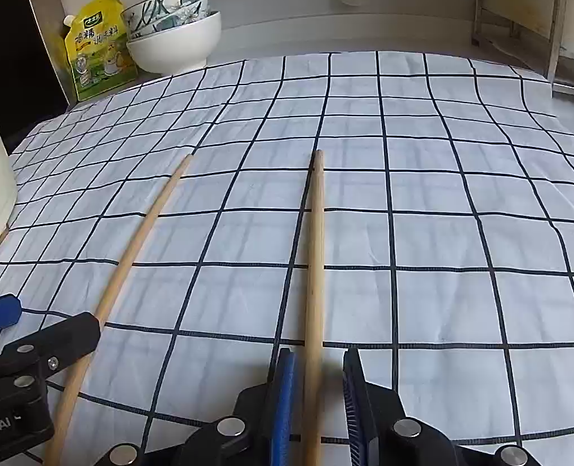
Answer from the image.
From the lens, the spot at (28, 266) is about 7.9 inches away.
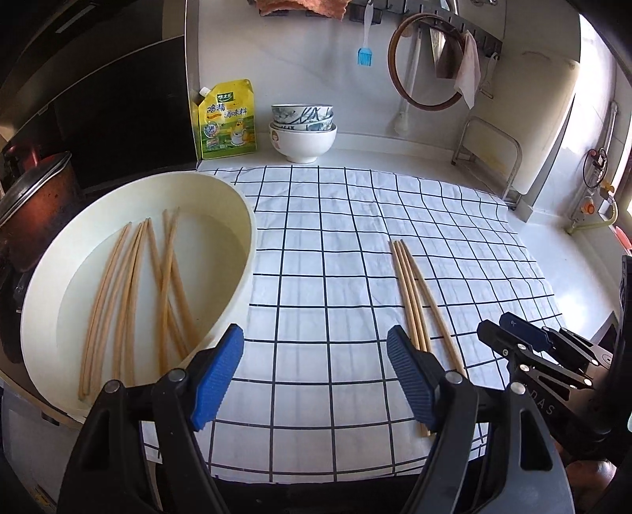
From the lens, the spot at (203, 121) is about 16.4 inches away.
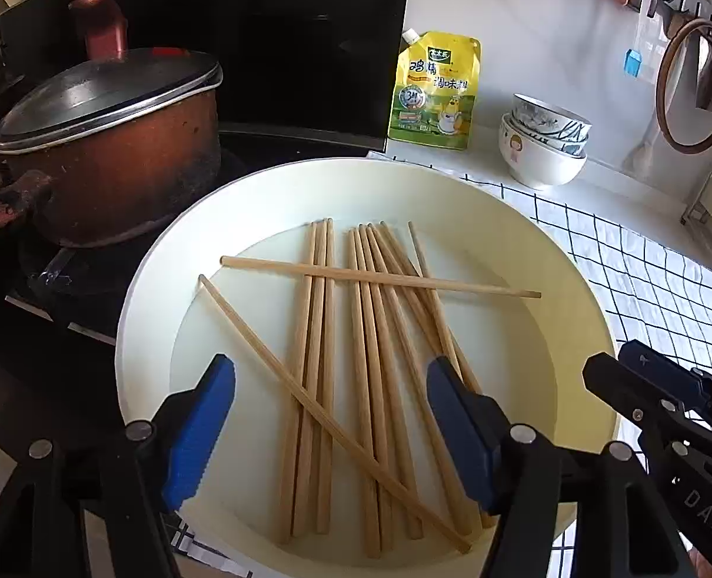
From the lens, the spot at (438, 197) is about 11.3 inches away.
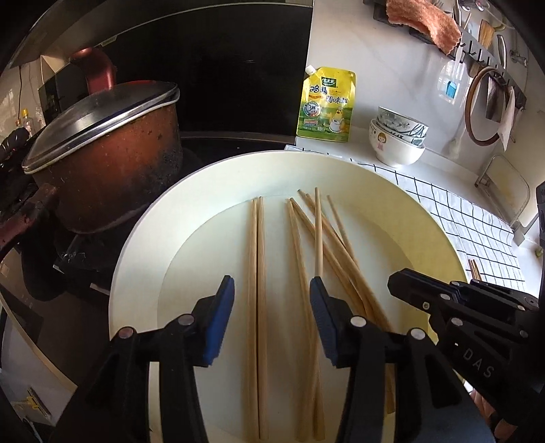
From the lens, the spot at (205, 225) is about 8.3 inches away.
